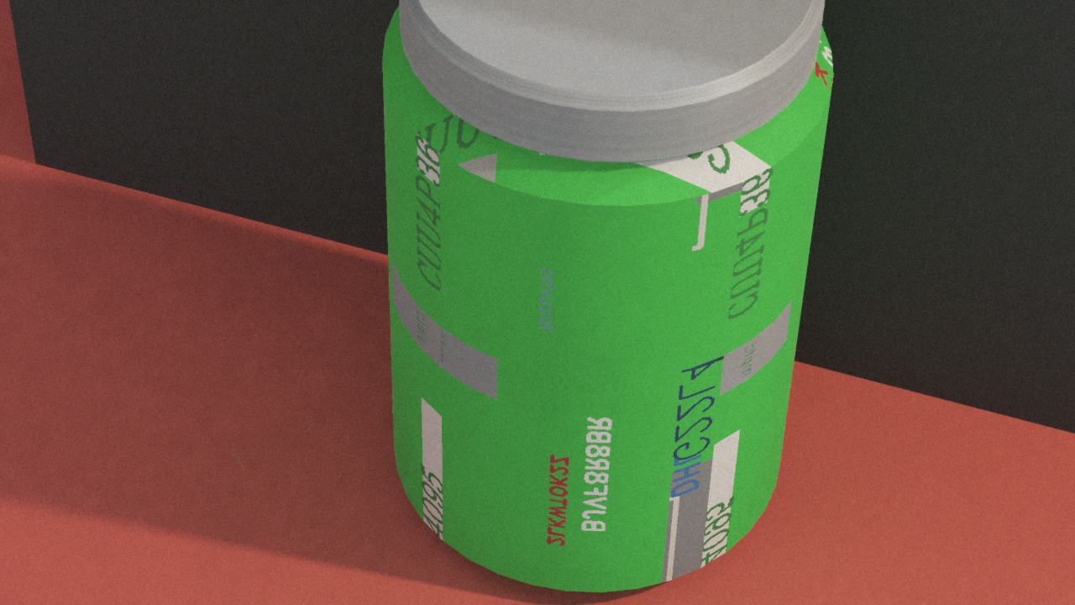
Operator: Of pixel x=852, y=76 and pixel x=804, y=34, which sits deeper in the scene? Return JSON.
Robot: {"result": "pixel x=852, y=76"}
Operator: Need depth of pixel x=480, y=73 from the camera. Use metres. Return JSON.
Robot: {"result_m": 0.402}
Operator: Tell me how far into the scene pixel x=336, y=505 sits, measured from the camera. Use metres. Return JSON.
Robot: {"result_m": 0.502}
Operator: If you stretched a string from pixel x=336, y=505 straight to pixel x=590, y=514, how long would it be in metres? Return JSON.
Robot: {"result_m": 0.065}
Operator: What's the camera's distance to pixel x=453, y=421 in metres? Return JSON.
Robot: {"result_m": 0.460}
Operator: Compute the depth of pixel x=590, y=514 in camera coordinates. Use metres. Return JSON.
Robot: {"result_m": 0.463}
